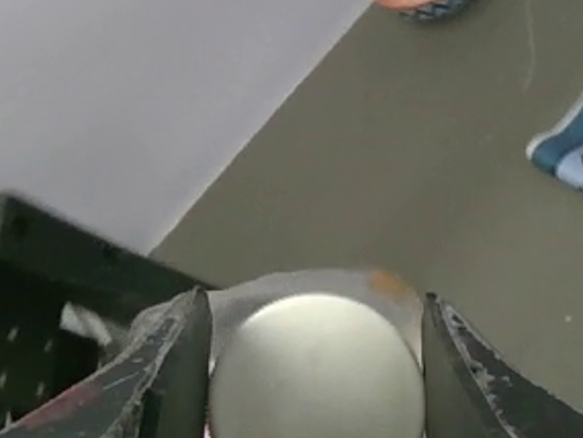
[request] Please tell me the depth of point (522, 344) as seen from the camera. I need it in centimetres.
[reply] about 57.1 centimetres
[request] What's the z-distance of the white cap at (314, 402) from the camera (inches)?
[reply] about 5.4 inches
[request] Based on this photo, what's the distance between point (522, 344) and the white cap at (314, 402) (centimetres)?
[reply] about 46.8 centimetres
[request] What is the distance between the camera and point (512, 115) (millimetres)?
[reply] about 673 millimetres
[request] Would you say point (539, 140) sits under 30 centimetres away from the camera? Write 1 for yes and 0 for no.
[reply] 0
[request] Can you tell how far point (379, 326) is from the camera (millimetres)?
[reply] about 139 millimetres
